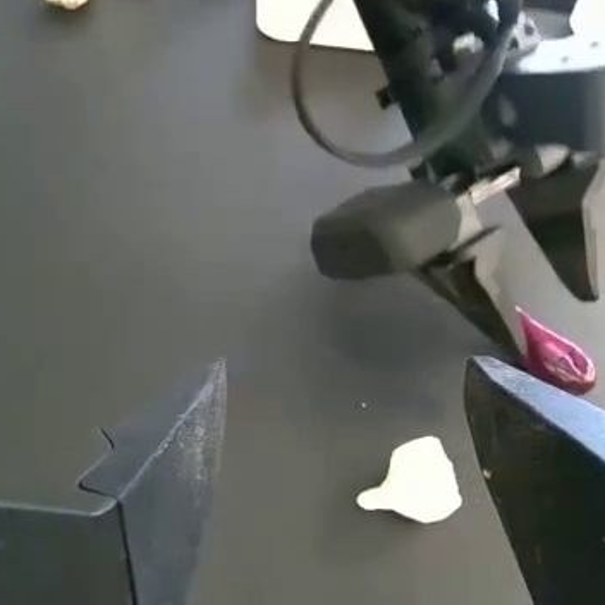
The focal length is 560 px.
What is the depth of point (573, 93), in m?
0.20
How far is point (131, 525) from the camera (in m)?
0.06
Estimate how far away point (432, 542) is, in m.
0.25
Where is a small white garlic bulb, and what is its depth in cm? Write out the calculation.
Location: (418, 494)
Opposite edges: (358, 497), (455, 473)
Apparent size = sqrt((455 - 358)^2 + (497 - 473)^2) = 100 px
Actual size: about 4.4 cm
Distance from the camera = focal length * actual size / apparent size = 560 * 4.4 / 100 = 24.6 cm
